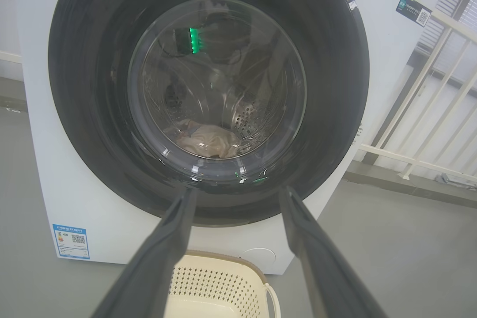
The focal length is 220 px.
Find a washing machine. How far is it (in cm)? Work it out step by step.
Position in the image: (220, 85)
Edges: (32, 136), (361, 136)
Size in the image = 361 - 32 = 329 px
True size: about 58.1 cm
Distance from the camera = focal length * true size / size in the image = 220 * 58.1 / 329 = 38.9 cm
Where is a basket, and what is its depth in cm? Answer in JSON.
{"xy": [218, 288], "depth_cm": 51.5}
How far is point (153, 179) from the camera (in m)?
0.378
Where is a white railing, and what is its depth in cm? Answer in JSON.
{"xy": [471, 170], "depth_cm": 167.7}
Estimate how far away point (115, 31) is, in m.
0.271
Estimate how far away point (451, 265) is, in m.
0.937
